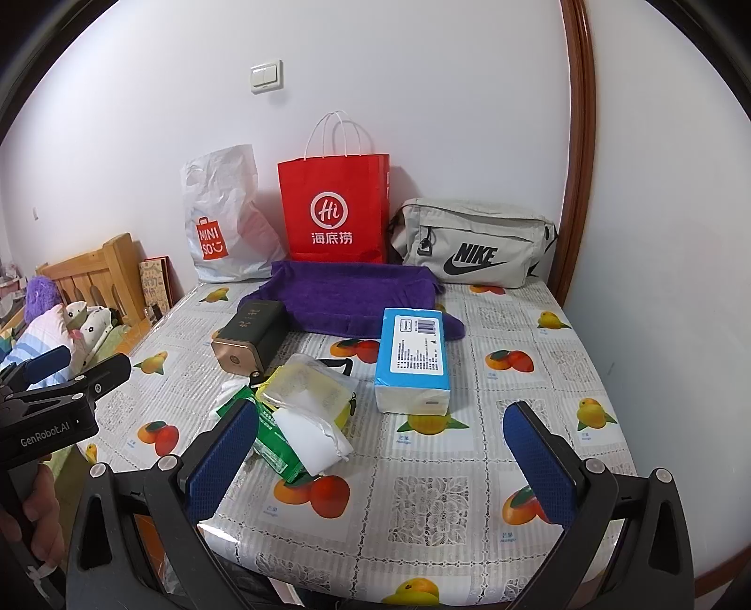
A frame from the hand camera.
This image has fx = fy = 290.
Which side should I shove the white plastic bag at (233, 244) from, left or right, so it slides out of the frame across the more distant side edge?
Left.
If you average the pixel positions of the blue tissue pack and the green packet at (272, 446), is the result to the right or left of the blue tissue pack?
Left.
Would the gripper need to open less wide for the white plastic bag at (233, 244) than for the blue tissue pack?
No.
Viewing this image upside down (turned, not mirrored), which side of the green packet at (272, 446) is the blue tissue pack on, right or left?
Left.
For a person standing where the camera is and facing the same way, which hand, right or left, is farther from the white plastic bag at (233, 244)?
Right.
